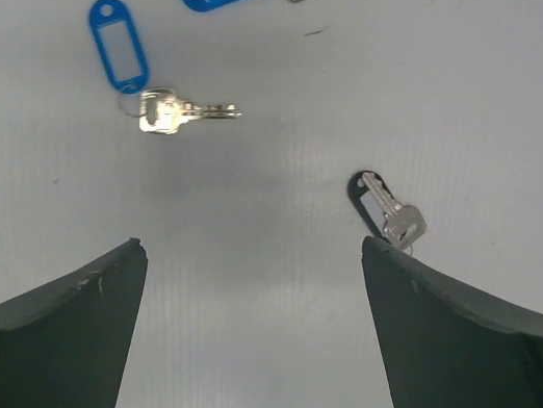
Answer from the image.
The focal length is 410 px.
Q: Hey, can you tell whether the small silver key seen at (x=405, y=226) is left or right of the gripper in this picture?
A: Right.
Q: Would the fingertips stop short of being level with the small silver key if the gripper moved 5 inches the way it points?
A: No.
